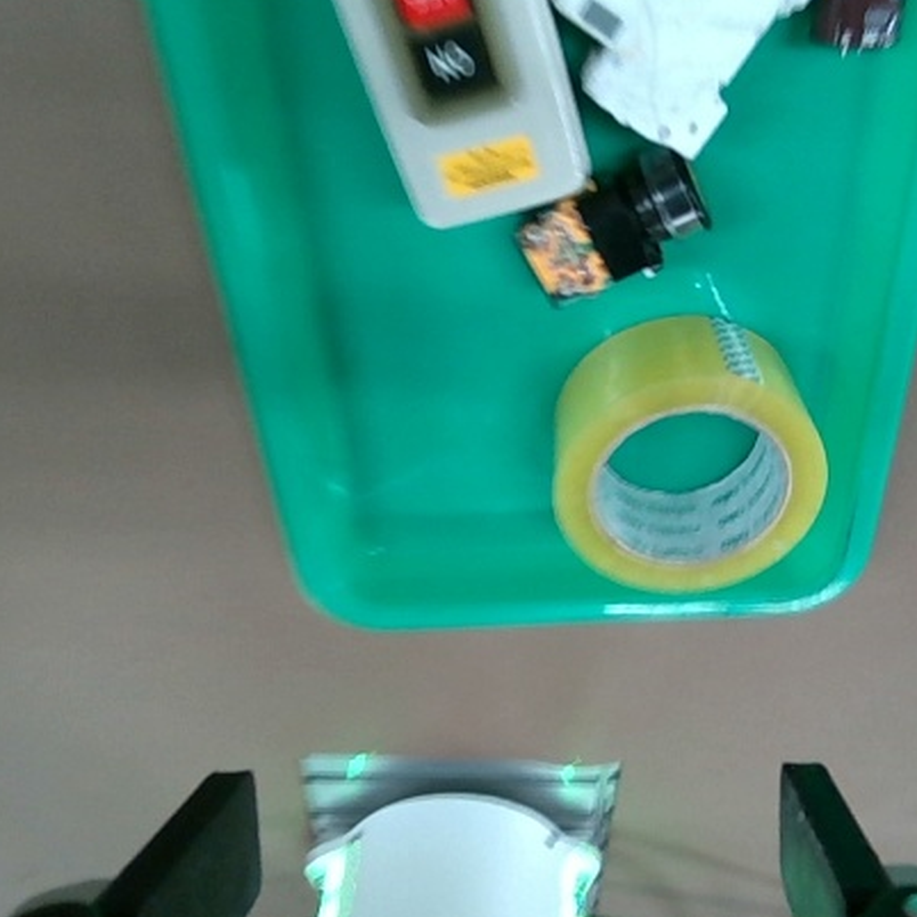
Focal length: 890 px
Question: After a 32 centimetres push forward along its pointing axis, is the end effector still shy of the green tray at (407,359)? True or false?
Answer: false

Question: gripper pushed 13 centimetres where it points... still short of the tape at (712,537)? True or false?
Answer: true

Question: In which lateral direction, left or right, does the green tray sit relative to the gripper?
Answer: Left!

